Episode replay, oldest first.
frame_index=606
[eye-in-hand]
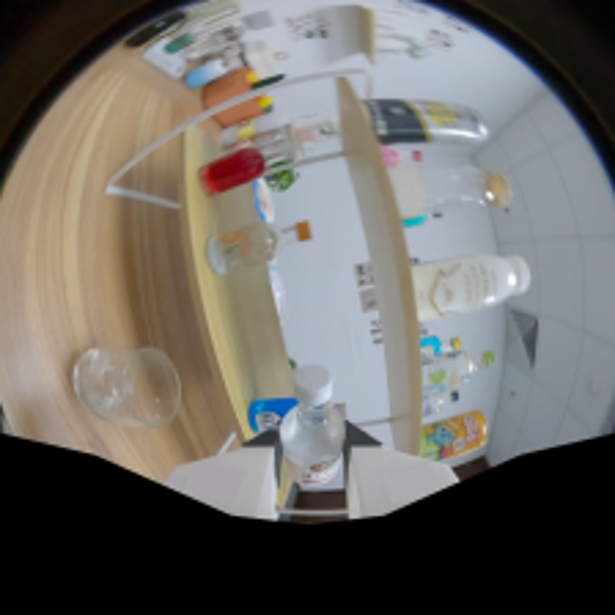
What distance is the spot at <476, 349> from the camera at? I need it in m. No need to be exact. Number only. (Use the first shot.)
1.9

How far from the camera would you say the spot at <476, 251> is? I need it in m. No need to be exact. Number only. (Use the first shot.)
1.7

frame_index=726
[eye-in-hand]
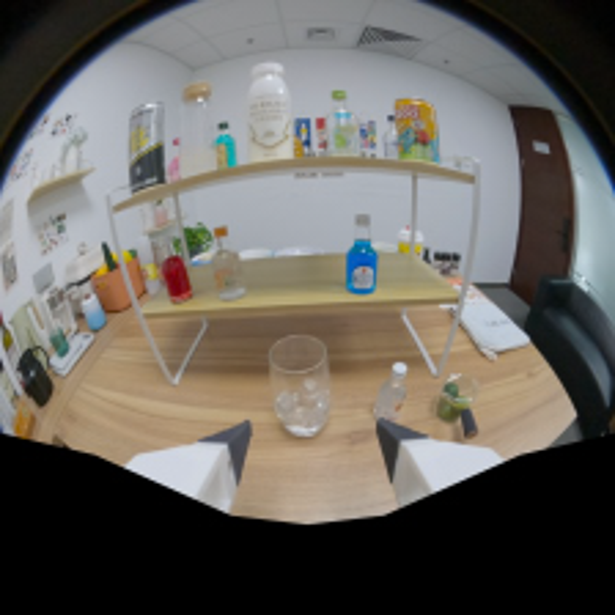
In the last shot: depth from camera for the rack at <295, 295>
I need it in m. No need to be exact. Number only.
0.3

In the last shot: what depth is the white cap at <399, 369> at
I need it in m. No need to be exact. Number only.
0.3

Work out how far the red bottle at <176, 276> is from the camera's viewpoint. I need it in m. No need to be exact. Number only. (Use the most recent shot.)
0.3

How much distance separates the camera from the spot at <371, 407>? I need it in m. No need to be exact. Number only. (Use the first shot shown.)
2.1

